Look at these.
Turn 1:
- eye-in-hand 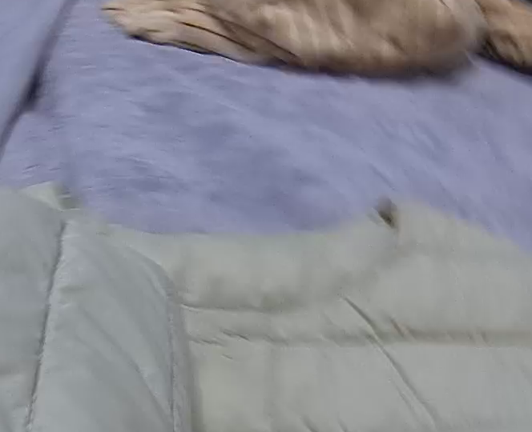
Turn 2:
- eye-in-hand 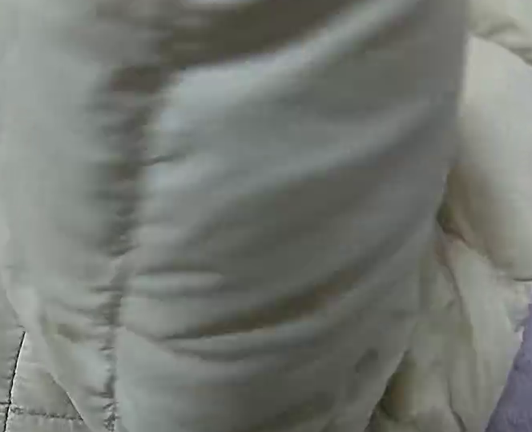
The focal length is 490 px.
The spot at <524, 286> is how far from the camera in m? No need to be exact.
0.10 meters
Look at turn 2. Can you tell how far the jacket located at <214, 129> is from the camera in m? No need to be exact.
0.05 meters
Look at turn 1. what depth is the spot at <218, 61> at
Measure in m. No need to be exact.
0.49 meters
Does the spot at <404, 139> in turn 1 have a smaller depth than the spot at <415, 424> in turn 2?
no
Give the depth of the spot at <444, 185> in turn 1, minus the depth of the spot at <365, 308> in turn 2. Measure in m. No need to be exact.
0.28 meters
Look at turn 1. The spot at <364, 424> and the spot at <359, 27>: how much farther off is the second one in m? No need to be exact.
0.28 meters
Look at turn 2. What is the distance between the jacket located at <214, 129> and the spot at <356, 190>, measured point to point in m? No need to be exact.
0.02 meters
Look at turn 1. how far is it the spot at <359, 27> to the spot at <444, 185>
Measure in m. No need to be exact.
0.21 meters
